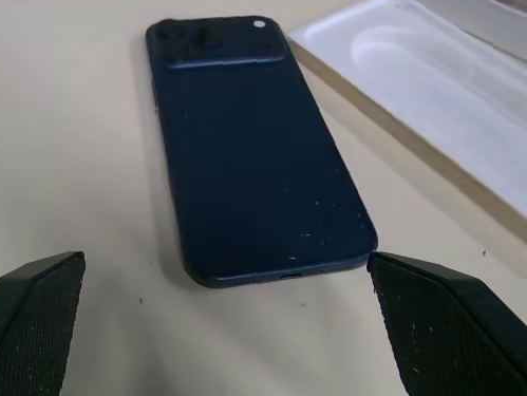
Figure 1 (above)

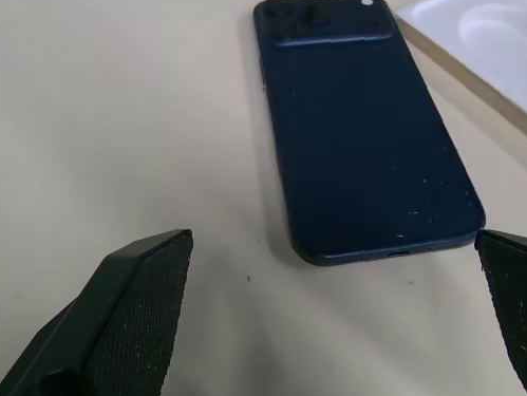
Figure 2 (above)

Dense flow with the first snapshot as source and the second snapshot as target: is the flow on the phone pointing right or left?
Right
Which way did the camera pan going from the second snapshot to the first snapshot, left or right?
Right
